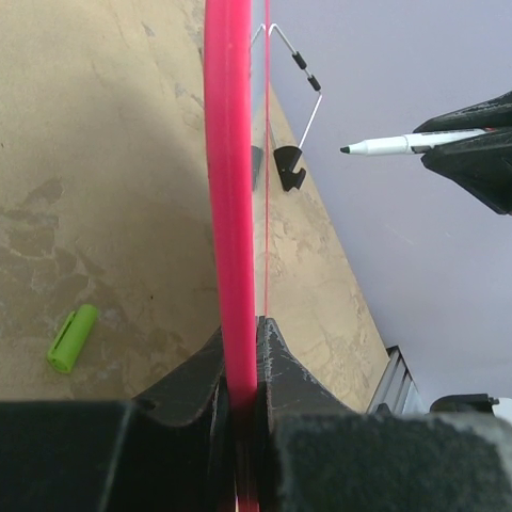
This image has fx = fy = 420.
How far does the green marker cap at [62, 354] extend at its longest, in cm? Leave out the unit.
=> 4.2
open gripper how much for the green marker cap at [62, 354], in cm? Leave out the unit.
=> 1.4
How far is the white marker at [413, 143] from the green marker cap at [62, 354], in cm? Leave out the unit.
=> 21.3
